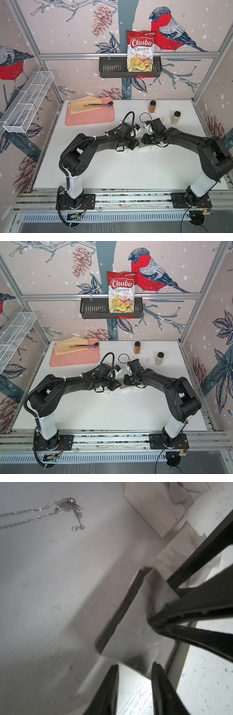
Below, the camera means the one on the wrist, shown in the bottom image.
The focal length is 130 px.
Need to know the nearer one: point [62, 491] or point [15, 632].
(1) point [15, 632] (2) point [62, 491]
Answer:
1
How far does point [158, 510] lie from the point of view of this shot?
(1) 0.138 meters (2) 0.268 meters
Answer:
1
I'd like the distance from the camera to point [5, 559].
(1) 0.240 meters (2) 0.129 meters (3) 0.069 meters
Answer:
2
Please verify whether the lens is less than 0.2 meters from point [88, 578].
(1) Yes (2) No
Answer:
1
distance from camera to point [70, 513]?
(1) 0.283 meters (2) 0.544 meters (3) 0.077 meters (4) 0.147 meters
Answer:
4
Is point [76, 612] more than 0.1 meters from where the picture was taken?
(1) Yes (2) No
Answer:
1
